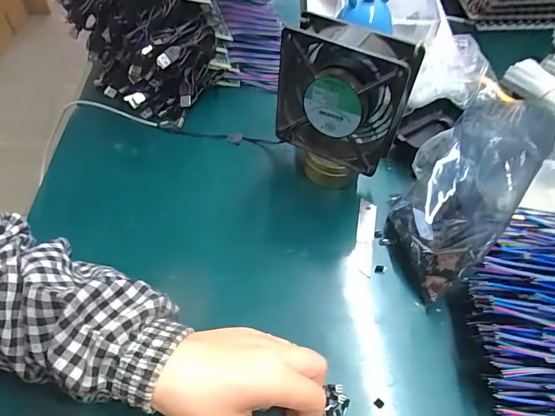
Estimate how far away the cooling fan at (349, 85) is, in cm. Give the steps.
Edges: (280, 36), (415, 79)
True size ≈ 13.9 cm
Apparent size = √((415 − 280)² + (79 − 36)²) = 142 px
Focal length ≈ 400 px
Distance = focal length × true size ÷ apparent size = 400 × 13.9 ÷ 142 = 39.2 cm
